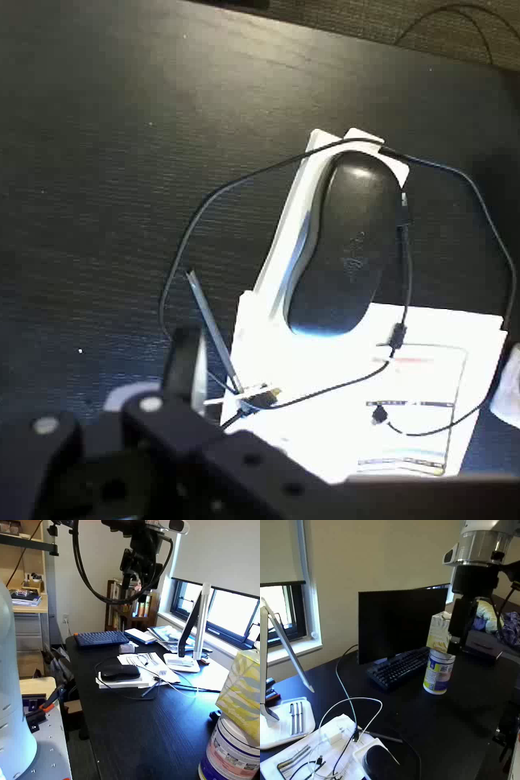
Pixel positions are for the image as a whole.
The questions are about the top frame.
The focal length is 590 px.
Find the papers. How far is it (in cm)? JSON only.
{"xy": [422, 378], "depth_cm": 61.9}
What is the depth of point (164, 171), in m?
0.509
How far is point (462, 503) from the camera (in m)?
0.092
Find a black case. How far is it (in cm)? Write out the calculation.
Position in the image: (350, 242)
Endpoints: (324, 334), (379, 160)
Size in the image = √((379 − 324)² + (334 − 160)²) = 182 px
Real size ≈ 15.7 cm
Depth = focal length × real size ÷ size in the image = 590 × 15.7 ÷ 182 = 50.9 cm
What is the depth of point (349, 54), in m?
0.511
